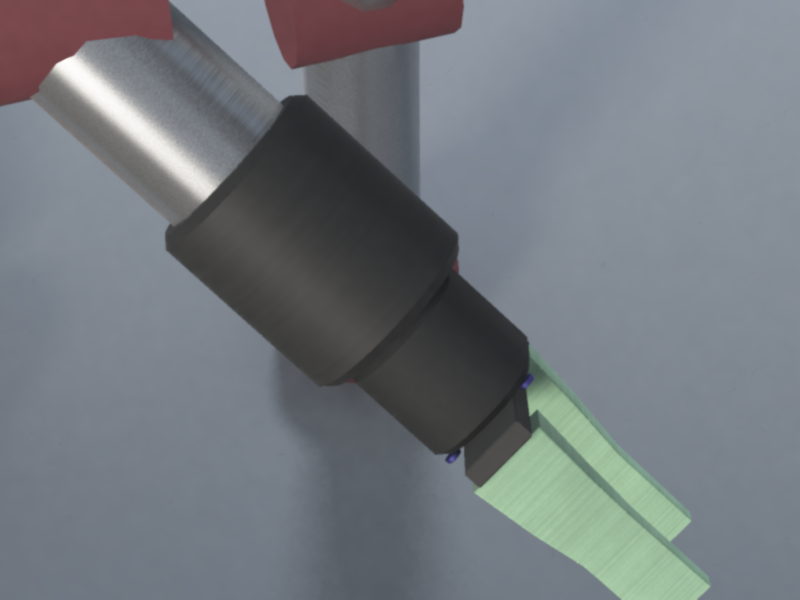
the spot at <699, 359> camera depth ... 113.1 centimeters
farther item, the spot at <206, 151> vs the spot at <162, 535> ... the spot at <162, 535>
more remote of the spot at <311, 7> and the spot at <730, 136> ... the spot at <730, 136>
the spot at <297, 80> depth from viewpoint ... 123.9 centimeters
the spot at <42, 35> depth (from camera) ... 70.0 centimeters
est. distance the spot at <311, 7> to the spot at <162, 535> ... 23.2 centimeters
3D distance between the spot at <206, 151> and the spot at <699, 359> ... 45.8 centimeters
